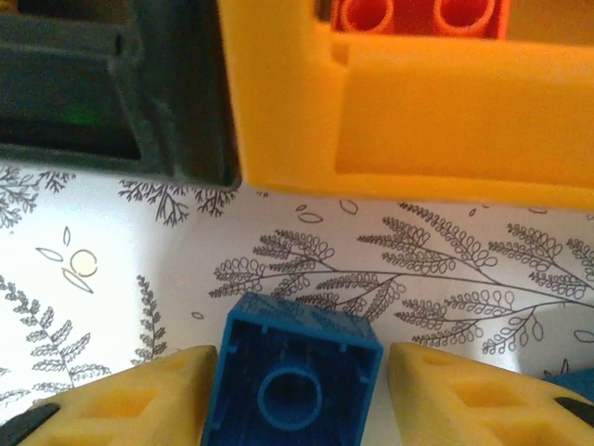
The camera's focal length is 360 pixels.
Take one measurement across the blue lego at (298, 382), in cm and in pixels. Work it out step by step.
True size: about 3.1 cm
Edges: (217, 366), (371, 397)
Size in the image = sqrt((371 - 217)^2 + (397 - 366)^2) = 157 px
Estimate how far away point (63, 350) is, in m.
0.097
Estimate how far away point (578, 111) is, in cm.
5.0
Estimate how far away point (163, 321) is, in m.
0.096
